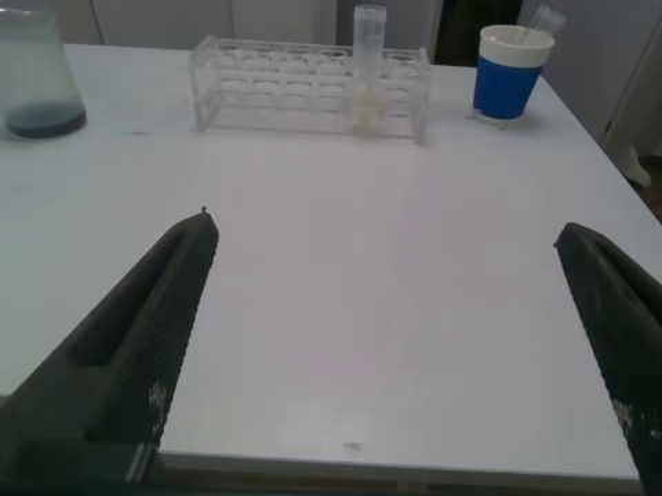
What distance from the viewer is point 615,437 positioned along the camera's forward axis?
0.752 feet

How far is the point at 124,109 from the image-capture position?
0.518m

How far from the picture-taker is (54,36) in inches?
16.97

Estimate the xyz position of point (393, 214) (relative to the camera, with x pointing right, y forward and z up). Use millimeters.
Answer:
(53, 377, 28)

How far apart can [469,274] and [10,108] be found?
0.451 meters

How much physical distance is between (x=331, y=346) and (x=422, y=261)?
0.339 ft

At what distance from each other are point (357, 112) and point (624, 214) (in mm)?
270

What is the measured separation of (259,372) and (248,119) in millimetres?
319

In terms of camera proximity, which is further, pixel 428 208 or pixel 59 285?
pixel 428 208

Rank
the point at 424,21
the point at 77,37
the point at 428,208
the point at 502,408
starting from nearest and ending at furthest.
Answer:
the point at 502,408 → the point at 428,208 → the point at 424,21 → the point at 77,37

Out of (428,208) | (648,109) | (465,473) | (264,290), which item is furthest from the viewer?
(648,109)

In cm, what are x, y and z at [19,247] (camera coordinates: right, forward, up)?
(-23.0, 33.9, 0.0)

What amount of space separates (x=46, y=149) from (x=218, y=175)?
0.593 feet

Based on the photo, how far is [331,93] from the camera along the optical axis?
48.2cm

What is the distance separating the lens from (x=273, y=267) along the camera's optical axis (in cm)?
32.4

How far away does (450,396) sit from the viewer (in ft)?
0.811

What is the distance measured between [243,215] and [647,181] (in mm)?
1801

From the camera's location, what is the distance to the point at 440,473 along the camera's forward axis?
218mm

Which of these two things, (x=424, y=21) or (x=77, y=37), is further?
(x=77, y=37)

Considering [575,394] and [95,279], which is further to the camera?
[95,279]

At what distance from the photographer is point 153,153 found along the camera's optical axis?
44.5 centimetres

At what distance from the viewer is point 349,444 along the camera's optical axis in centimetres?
22.6

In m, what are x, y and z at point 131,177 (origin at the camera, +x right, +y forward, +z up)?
(-0.180, 0.412, 0.064)
